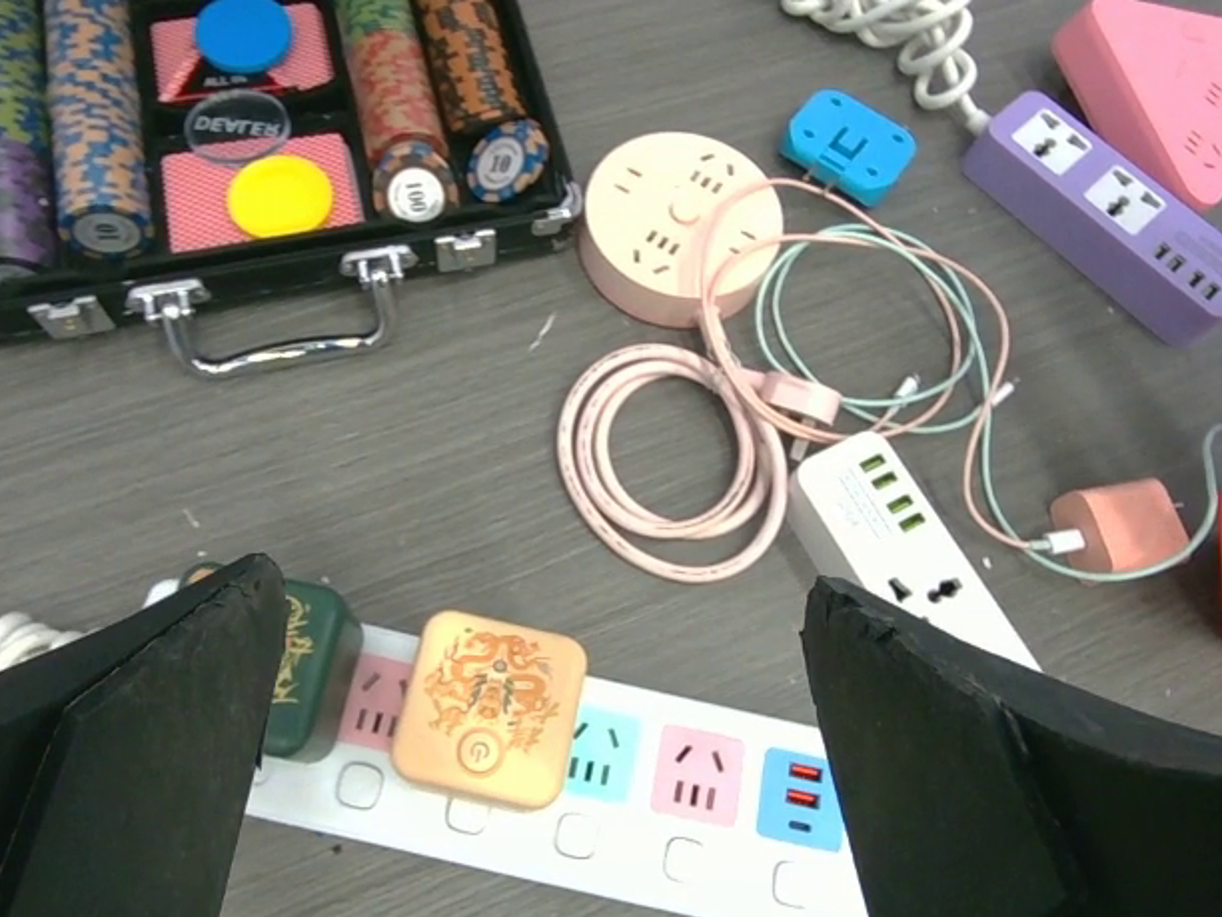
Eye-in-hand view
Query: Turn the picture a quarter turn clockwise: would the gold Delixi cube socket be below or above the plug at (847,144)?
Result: above
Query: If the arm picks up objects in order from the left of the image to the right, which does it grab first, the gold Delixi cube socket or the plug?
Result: the gold Delixi cube socket
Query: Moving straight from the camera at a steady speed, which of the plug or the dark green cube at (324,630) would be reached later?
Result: the plug
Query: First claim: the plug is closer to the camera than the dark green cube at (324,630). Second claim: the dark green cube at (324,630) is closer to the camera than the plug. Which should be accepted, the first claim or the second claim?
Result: the second claim
